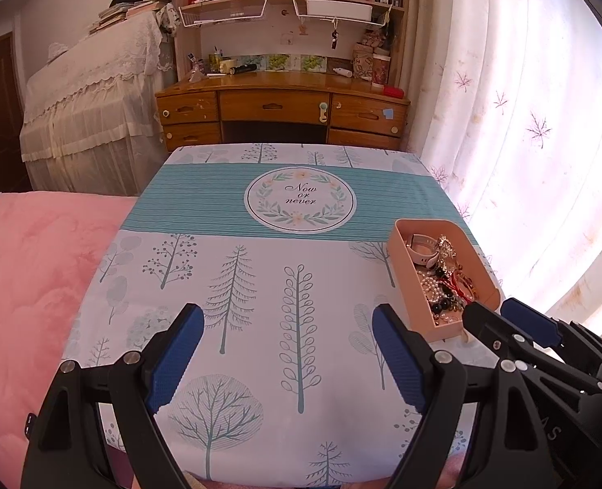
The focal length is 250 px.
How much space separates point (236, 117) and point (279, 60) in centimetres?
60.5

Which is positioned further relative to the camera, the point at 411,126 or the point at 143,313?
the point at 411,126

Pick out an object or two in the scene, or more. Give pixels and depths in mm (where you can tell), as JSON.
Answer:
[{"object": "wooden desk", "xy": [282, 105], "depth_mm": 953}, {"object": "leaf-print curtain", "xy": [520, 142]}, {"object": "tray", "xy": [404, 272], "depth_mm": 308}, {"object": "pink quilt", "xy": [23, 288]}]

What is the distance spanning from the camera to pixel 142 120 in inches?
38.64

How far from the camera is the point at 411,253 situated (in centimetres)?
32.7

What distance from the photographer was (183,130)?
41.10 inches

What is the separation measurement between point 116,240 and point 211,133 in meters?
0.89

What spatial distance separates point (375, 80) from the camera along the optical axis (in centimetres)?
100.3

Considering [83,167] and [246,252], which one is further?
[83,167]

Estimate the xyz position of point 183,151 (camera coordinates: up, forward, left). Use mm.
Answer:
(241, 570, 305)

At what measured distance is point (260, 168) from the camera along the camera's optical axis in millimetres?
513

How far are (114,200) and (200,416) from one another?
731 millimetres

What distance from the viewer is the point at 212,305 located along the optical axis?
11.41 inches

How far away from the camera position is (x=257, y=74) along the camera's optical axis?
112.0cm

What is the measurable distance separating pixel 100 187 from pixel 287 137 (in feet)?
3.96

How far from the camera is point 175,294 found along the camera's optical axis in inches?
11.60

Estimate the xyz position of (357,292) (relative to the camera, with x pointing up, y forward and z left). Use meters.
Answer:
(-0.062, 0.315, -0.074)

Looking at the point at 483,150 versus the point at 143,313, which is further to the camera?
the point at 483,150
